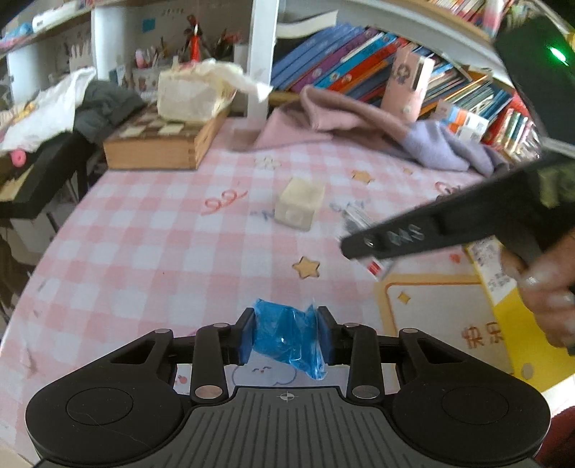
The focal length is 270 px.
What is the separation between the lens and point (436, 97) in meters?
0.487

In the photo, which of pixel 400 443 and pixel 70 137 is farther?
pixel 70 137

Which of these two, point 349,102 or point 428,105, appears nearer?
point 349,102

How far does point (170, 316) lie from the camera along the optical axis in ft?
0.634

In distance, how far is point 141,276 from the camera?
8.44 inches

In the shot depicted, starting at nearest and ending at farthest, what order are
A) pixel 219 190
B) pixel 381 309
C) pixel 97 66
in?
pixel 381 309
pixel 219 190
pixel 97 66

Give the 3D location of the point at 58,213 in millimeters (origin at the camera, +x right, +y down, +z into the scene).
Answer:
(-851, -131, 715)

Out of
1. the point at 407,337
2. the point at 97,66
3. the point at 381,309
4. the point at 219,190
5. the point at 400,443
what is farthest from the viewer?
the point at 97,66

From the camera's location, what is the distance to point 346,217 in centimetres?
30.5

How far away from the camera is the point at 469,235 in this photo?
0.078 metres

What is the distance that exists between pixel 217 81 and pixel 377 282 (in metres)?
0.308

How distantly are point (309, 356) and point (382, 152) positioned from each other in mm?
426

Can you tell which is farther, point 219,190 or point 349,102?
point 349,102

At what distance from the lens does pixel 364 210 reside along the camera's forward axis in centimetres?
31.8

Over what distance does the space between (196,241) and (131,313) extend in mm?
95

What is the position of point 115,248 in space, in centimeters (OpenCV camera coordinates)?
(-17.4, -0.1, 23.0)

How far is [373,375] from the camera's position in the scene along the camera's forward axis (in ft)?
0.218

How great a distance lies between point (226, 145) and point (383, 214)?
10.02 inches

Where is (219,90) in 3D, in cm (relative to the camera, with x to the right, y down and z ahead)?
(-9.2, -20.9, 30.3)

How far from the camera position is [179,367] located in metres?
0.166

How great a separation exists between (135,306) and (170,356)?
14.2 cm

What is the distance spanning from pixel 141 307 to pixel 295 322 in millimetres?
139

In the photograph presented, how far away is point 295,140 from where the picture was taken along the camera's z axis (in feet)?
1.337
